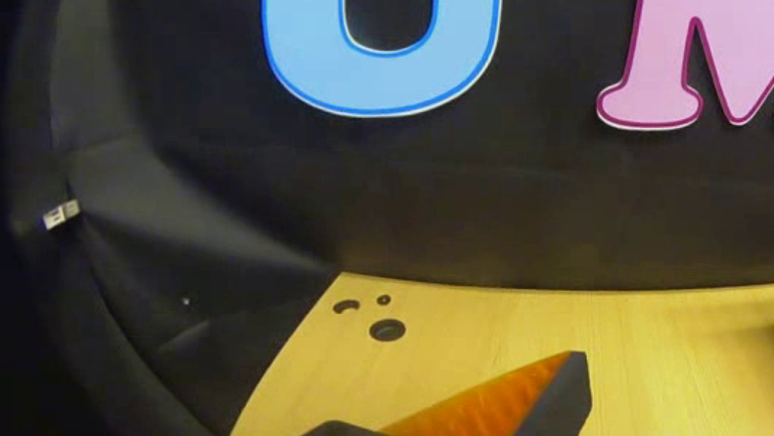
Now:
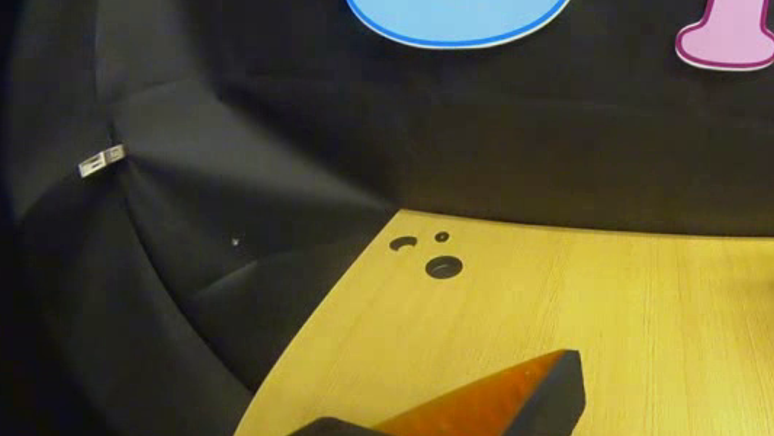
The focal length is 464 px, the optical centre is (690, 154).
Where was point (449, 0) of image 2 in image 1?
[369, 67]
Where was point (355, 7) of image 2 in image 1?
[279, 74]
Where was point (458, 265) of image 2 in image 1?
[401, 327]
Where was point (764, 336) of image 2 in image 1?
[711, 384]
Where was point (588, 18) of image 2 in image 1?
[508, 81]
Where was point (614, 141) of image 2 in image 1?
[543, 203]
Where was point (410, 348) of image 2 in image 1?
[362, 414]
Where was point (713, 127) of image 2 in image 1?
[641, 184]
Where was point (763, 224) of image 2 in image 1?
[700, 275]
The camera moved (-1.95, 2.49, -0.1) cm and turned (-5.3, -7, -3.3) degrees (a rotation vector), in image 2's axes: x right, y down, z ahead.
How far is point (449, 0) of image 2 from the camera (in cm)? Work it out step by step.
Match in image 1: (369, 67)
Lens distortion: too large to triangulate
Depth by eye ≈ 42.0 cm
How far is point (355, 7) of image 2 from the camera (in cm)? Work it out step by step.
Match in image 1: (279, 74)
Lens distortion: too large to triangulate
Depth by eye ≈ 39.8 cm
